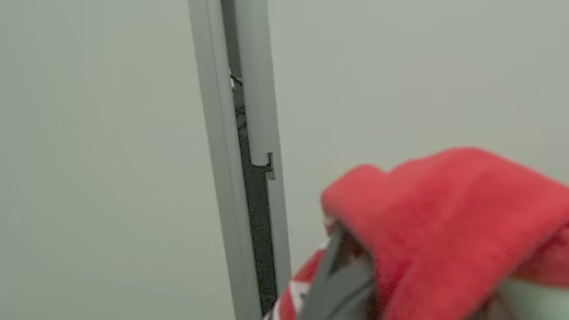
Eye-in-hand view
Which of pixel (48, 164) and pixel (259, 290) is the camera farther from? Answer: pixel (259, 290)
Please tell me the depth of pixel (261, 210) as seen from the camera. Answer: 64.4 cm
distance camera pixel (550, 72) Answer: 62.8 cm
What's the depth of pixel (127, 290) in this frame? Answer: 63.8 cm
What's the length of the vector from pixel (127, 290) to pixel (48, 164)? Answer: 16.2 cm
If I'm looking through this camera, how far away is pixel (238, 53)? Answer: 58.5 cm
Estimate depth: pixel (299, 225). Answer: 65.1 cm
